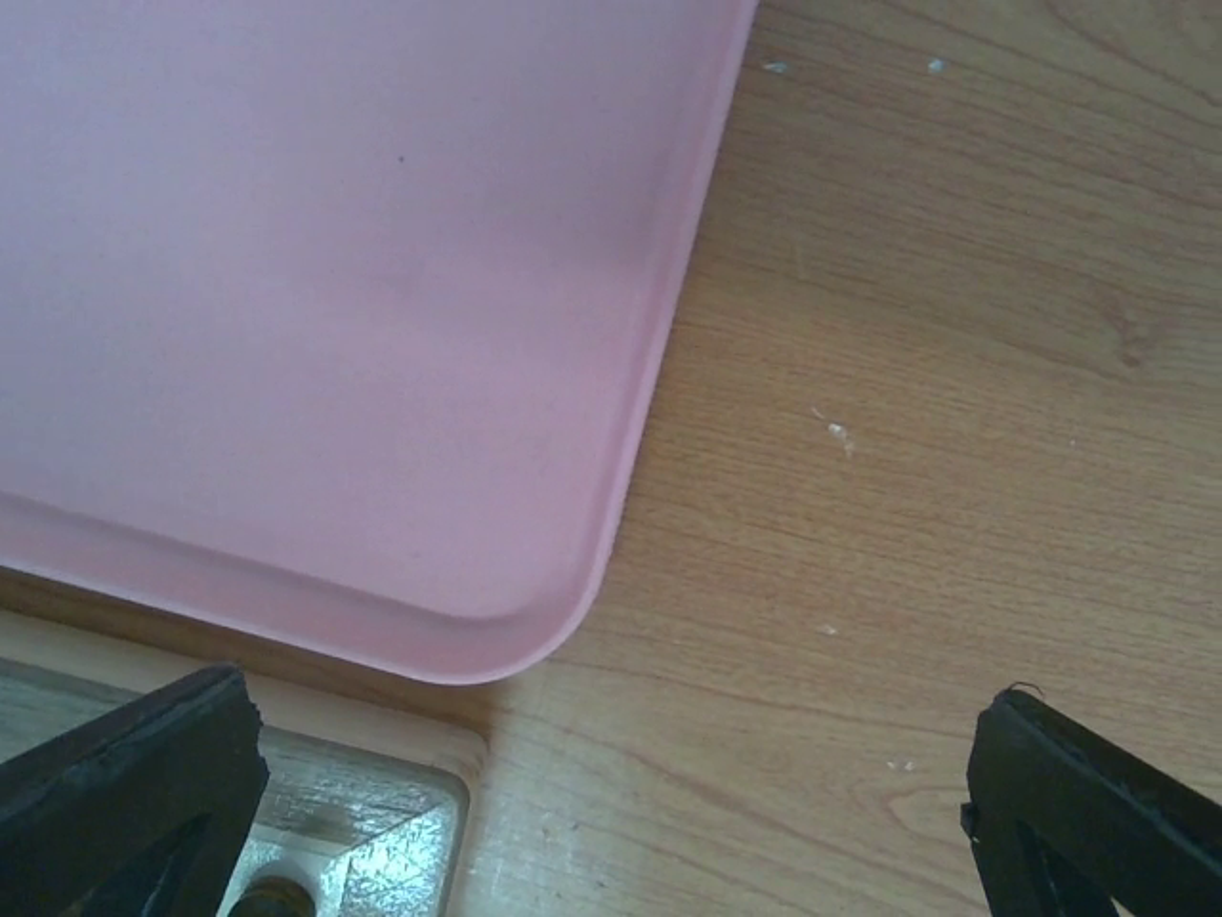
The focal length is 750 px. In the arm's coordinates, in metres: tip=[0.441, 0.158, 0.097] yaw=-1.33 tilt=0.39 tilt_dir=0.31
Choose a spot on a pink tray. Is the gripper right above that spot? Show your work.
Pink tray: at (346, 258)
Where the gripper would land: (631, 579)
Gap right in the image ≈ -0.066 m
Gap up in the image ≈ 0.075 m
Image right, in the arm's axes = (cos(yaw), sin(yaw)) = (cos(-1.33), sin(-1.33)) = (0.238, -0.971)
Image up, in the arm's axes = (-sin(yaw), cos(yaw)) = (0.971, 0.238)
Move = gap right × image right + gap up × image up = -0.066 × (0.238, -0.971) + 0.075 × (0.971, 0.238) = (0.057, 0.082) m
Goal = tip + move = (0.441, 0.158) + (0.057, 0.082) = (0.498, 0.240) m
Distance to move = √(0.057² + 0.082²) = 0.100 m
Lined up (within 0.02 m)? 0.100 ≥ 0.02, so no
